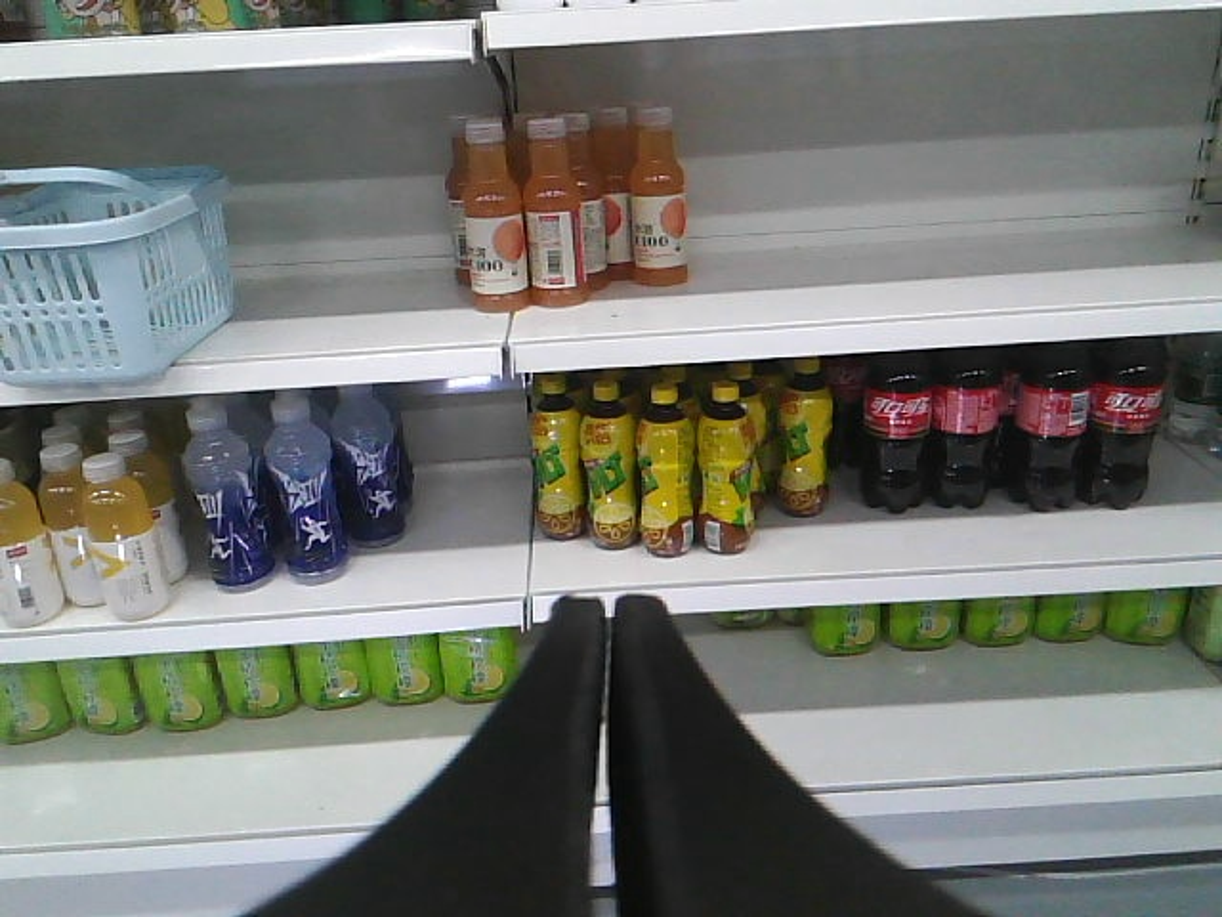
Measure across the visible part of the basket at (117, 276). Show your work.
Physical span: about 18.9 cm
Edge pixels: (117, 170), (117, 383)
Apparent span = 383 - 170 = 213 px
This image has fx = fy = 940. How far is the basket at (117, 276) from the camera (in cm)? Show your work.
Distance from the camera = focal length * physical span / apparent span = 940 * 18.9 / 213 = 83.4 cm
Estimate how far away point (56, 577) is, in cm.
105.9
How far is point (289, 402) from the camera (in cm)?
104.6
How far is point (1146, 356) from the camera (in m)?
1.10
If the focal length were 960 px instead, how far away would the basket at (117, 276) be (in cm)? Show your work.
Distance from the camera = focal length * physical span / apparent span = 960 * 18.9 / 213 = 85.2 cm
